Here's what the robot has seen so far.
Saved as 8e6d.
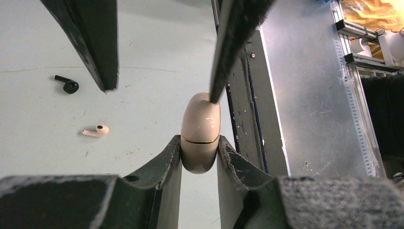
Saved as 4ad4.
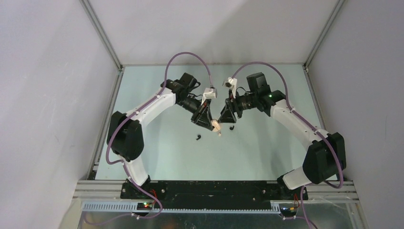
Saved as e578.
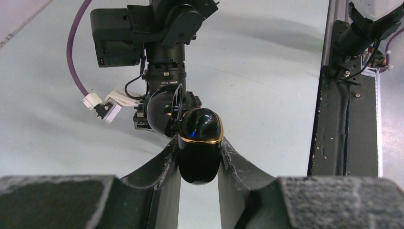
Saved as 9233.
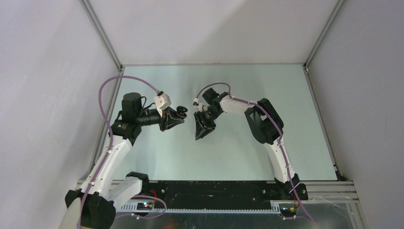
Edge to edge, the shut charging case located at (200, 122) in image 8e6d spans 0.9 inches.
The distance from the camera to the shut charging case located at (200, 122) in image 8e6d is 4.5 inches.
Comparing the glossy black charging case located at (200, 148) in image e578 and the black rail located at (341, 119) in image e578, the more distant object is the black rail.
